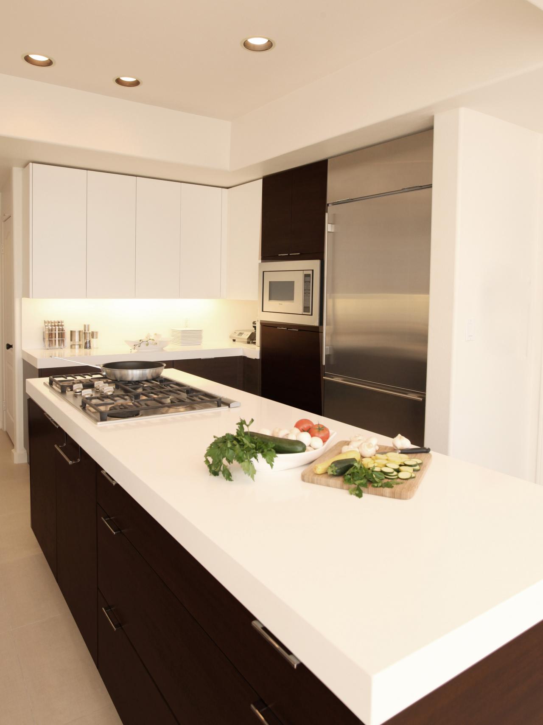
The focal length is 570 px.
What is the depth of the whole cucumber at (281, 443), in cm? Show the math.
Edge pixels: (250, 435), (306, 446)
Actual size ≈ 15.4 cm
Size in the image = √((306 - 250)² + (446 - 435)²) = 57 px
Depth = focal length · actual size / size in the image = 570 · 15.4 / 57 = 154.0 cm
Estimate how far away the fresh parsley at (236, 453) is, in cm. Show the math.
Edge pixels: (210, 474), (262, 439)
Actual size ≈ 15.9 cm
Size in the image = √((262 - 210)² + (474 - 439)²) = 63 px
Depth = focal length · actual size / size in the image = 570 · 15.9 / 63 = 143.9 cm
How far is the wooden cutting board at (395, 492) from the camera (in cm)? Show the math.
Edge pixels: (309, 465), (419, 484)
Actual size ≈ 28.6 cm
Size in the image = √((419 - 309)² + (484 - 465)²) = 112 px
Depth = focal length · actual size / size in the image = 570 · 28.6 / 112 = 145.6 cm
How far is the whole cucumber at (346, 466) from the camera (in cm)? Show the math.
Edge pixels: (329, 475), (354, 458)
Actual size ≈ 7.7 cm
Size in the image = √((354 - 329)² + (475 - 458)²) = 30 px
Depth = focal length · actual size / size in the image = 570 · 7.7 / 30 = 146.3 cm
